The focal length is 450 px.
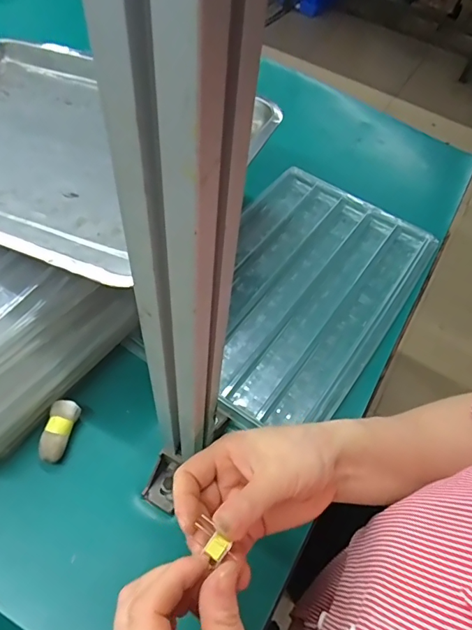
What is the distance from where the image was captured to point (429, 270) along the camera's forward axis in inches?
20.52

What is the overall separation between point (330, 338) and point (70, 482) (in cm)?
27.3

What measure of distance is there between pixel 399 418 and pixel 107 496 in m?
0.245

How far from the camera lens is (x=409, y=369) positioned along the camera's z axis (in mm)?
1337

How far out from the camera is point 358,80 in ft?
7.229

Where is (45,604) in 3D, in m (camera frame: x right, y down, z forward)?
(-0.139, 0.211, 0.326)

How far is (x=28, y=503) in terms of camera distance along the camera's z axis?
366 millimetres

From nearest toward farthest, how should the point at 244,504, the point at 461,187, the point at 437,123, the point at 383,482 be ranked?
the point at 244,504
the point at 383,482
the point at 461,187
the point at 437,123

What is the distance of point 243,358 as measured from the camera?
443 millimetres

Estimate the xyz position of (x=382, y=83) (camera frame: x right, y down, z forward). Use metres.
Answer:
(0.721, -1.141, 2.208)

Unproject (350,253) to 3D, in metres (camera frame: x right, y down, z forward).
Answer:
(0.131, -0.070, 0.514)

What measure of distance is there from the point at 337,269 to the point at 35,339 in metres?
0.318

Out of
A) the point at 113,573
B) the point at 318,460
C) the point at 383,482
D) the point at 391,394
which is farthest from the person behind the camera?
the point at 391,394

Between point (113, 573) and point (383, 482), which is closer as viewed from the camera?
point (383, 482)

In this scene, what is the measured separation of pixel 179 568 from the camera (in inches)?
8.66

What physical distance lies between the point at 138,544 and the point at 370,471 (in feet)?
0.633

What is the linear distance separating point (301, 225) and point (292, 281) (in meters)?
0.093

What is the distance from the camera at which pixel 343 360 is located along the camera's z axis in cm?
44.4

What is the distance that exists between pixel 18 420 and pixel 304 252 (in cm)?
33.7

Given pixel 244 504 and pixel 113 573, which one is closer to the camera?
pixel 244 504

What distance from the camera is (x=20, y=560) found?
343 mm

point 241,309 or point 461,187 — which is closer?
point 241,309

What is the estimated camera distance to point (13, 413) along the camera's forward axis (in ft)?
1.180
